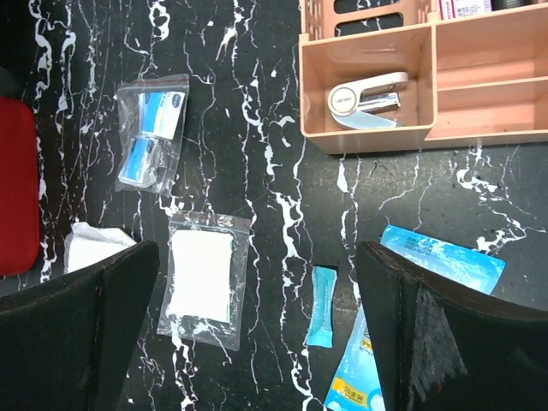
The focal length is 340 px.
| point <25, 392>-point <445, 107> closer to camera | Point <25, 392>. |
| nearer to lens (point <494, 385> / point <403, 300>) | Point <494, 385>. |
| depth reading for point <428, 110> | 22.2 cm. |
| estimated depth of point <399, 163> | 29.1 cm. |
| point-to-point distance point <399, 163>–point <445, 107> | 5.6 cm. |
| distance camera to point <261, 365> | 33.3 cm. |
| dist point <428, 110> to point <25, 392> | 24.0 cm. |
